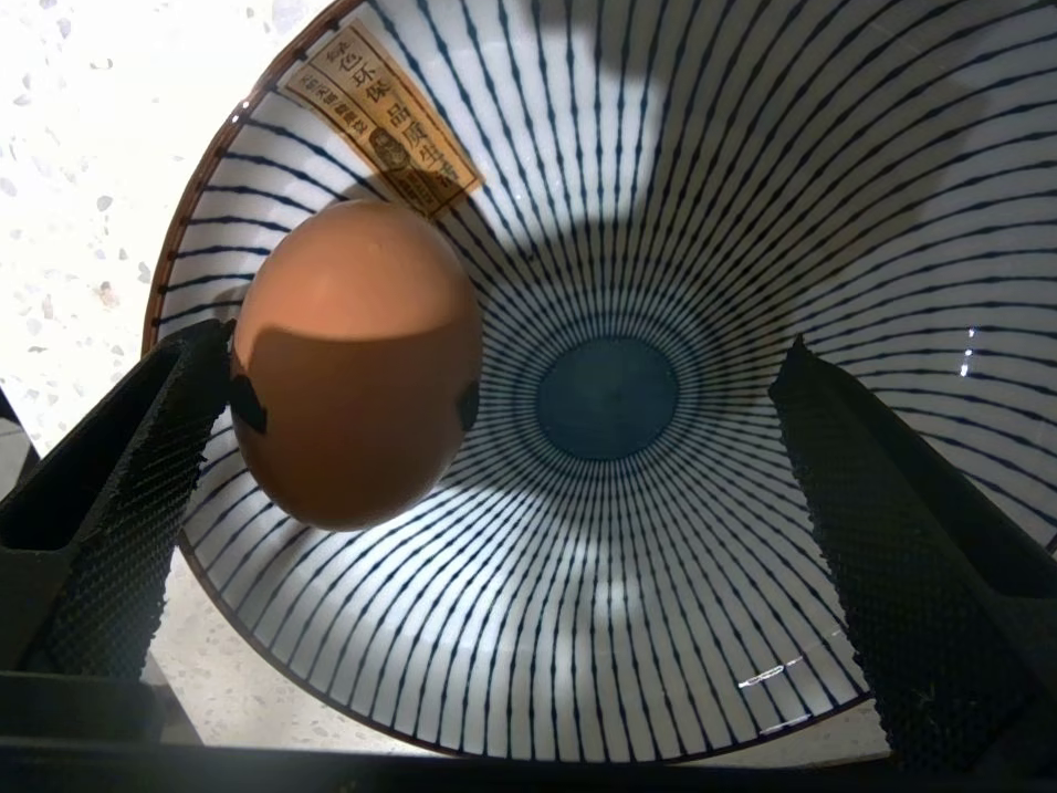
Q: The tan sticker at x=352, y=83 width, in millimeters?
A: approximately 15 millimeters
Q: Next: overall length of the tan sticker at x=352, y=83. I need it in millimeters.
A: approximately 35 millimeters
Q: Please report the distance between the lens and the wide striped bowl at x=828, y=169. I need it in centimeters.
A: approximately 13 centimeters
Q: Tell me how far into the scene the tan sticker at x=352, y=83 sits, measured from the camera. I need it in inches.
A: approximately 5 inches
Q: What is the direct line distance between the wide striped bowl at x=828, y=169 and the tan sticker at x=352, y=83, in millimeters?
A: approximately 88 millimeters
